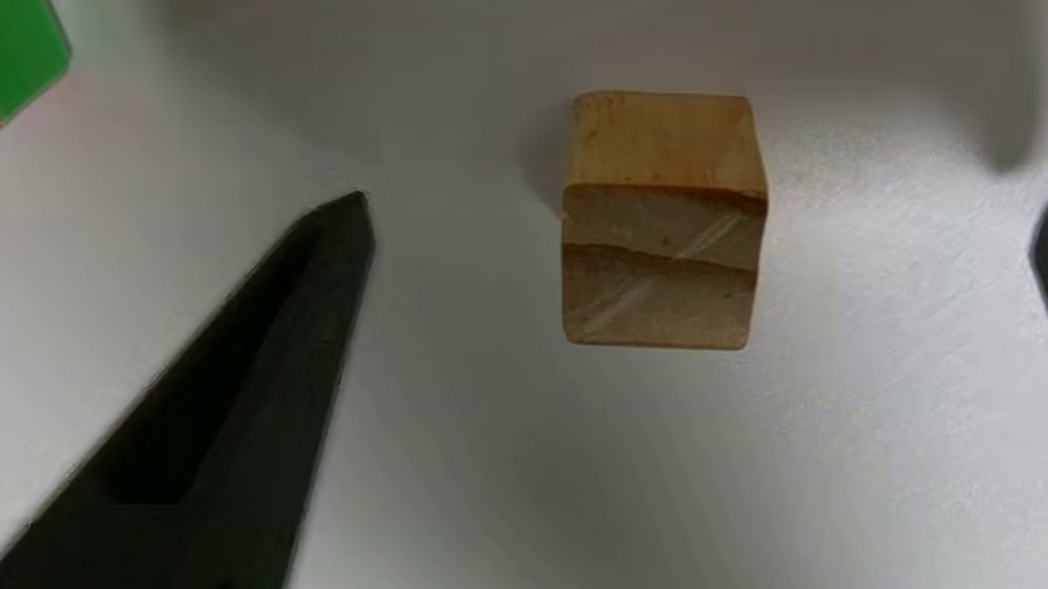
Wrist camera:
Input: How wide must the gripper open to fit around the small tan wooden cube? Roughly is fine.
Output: 2 cm
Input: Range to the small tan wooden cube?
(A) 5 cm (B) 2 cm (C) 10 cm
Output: (C)
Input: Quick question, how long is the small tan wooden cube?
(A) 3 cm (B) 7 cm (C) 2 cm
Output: (A)
